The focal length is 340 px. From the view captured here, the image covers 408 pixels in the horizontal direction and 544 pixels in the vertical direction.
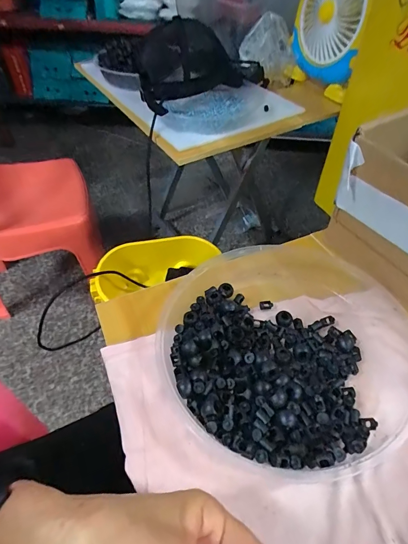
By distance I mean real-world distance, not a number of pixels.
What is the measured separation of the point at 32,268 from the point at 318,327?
3.369 ft

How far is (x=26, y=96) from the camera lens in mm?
1621

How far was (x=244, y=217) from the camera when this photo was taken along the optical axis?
1.307 metres

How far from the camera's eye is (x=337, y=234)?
0.432m

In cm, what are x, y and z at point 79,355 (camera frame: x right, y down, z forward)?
(-33.6, 22.4, 91.4)

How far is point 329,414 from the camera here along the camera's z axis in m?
0.286

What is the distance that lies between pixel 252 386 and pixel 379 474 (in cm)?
11.7

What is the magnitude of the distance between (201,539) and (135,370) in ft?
0.532

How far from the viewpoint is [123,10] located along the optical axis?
1.377 metres

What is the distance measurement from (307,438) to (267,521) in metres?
0.065

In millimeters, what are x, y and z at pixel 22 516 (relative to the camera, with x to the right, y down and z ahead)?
(-102, 138, 192)

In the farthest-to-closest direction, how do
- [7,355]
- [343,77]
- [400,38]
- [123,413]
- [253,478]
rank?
[7,355]
[343,77]
[400,38]
[123,413]
[253,478]

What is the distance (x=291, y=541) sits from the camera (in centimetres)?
24.3

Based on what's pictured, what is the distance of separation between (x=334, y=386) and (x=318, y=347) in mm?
43

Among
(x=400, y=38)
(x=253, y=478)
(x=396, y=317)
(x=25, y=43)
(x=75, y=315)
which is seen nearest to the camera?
(x=253, y=478)

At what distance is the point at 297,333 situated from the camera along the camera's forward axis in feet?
1.142

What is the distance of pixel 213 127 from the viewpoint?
661 millimetres

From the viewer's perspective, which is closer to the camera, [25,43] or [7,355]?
[7,355]

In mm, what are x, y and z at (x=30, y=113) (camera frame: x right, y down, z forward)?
(-854, -782, 1671)

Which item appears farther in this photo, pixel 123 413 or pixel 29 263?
pixel 29 263

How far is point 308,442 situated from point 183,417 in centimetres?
10.6

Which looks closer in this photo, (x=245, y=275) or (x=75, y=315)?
(x=245, y=275)

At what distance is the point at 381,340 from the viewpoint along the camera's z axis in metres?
0.348
